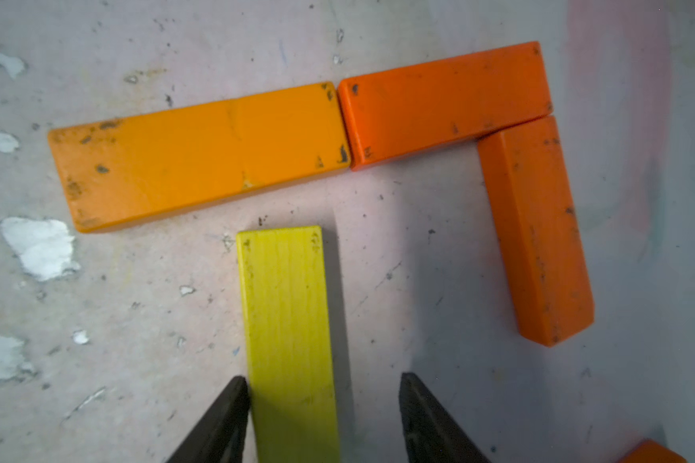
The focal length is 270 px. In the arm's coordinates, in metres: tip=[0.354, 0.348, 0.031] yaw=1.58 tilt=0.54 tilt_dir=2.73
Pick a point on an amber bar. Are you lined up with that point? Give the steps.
Amber bar: pixel (196, 159)
Spot straight below the gripper: (318, 386)
Offset right in the image ≈ -0.041 m
Offset up in the image ≈ 0.071 m
Image right, in the arm's axes = (cos(yaw), sin(yaw)) = (cos(1.58), sin(1.58)) = (-0.009, 1.000)
Image up, in the arm's axes = (-sin(yaw), cos(yaw)) = (-1.000, -0.009)
Move = offset right * image right + offset up * image up = -0.041 * (-0.009, 1.000) + 0.071 * (-1.000, -0.009) = (-0.071, -0.042) m
New position = tip + move = (0.354, 0.348) + (-0.071, -0.042) = (0.283, 0.306) m
Length of the move = sqrt((-0.071)^2 + (-0.042)^2) = 0.082 m
Lined up (within 0.02 m)? 0.082 >= 0.02, so no
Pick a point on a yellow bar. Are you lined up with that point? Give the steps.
Yellow bar: pixel (287, 316)
Spot straight below the gripper: (318, 386)
Offset right in the image ≈ -0.013 m
Offset up in the image ≈ 0.024 m
Image right, in the arm's axes = (cos(yaw), sin(yaw)) = (cos(1.58), sin(1.58)) = (-0.009, 1.000)
Image up, in the arm's axes = (-sin(yaw), cos(yaw)) = (-1.000, -0.009)
Move = offset right * image right + offset up * image up = -0.013 * (-0.009, 1.000) + 0.024 * (-1.000, -0.009) = (-0.024, -0.013) m
New position = tip + move = (0.354, 0.348) + (-0.024, -0.013) = (0.330, 0.335) m
Length of the move = sqrt((-0.024)^2 + (-0.013)^2) = 0.027 m
Lined up (within 0.02 m)? 0.027 >= 0.02, so no
